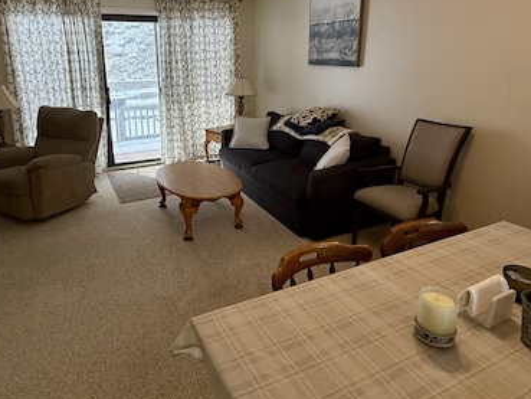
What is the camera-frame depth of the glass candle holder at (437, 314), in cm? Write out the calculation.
Edges: (437, 287), (437, 334)
True size across the view ≈ 11.4 cm
Apparent size = 334 − 287 = 47 px
Focal length ≈ 360 px
Depth = focal length × true size ÷ apparent size = 360 × 11.4 ÷ 47 = 87.3 cm
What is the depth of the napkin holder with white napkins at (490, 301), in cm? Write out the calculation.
Edges: (464, 314), (514, 290)
True size across the view ≈ 14.5 cm
Apparent size = √((514 − 464)² + (314 − 290)²) = 55 px
Depth = focal length × true size ÷ apparent size = 360 × 14.5 ÷ 55 = 94.9 cm
